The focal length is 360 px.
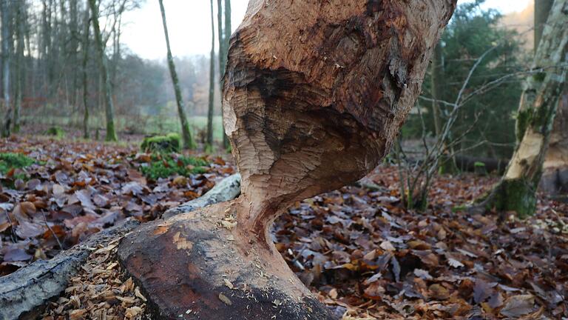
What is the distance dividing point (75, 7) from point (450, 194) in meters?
20.3

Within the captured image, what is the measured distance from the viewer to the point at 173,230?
1.49m

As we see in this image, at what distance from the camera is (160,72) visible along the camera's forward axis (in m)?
37.4

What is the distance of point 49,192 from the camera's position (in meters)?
2.87

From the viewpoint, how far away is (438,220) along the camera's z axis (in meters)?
4.43

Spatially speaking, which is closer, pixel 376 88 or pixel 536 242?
pixel 376 88

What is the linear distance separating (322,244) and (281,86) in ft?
6.54

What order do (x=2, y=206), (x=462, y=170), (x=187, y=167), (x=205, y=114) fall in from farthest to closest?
(x=205, y=114), (x=462, y=170), (x=187, y=167), (x=2, y=206)

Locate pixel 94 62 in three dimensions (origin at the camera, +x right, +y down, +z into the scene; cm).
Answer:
(-1208, -619, 2295)

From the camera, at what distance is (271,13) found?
1302 millimetres

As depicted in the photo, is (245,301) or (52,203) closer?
(245,301)

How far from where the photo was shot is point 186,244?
1.43m

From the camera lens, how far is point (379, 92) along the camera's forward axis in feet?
4.11

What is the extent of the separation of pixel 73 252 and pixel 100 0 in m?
18.5

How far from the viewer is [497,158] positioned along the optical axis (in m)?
12.1

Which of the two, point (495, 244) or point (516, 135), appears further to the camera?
point (516, 135)

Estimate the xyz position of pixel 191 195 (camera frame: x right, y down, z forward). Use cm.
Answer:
(-89, 34, 347)

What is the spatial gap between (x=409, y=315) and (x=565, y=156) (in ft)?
21.6

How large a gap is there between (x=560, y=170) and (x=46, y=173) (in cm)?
826

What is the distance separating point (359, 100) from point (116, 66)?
26.7 m

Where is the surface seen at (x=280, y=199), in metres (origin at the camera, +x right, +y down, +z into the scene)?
(-0.02, 0.18, 1.63)

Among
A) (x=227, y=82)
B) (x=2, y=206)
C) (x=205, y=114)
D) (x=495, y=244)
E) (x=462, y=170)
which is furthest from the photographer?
(x=205, y=114)

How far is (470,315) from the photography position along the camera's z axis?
2074 mm
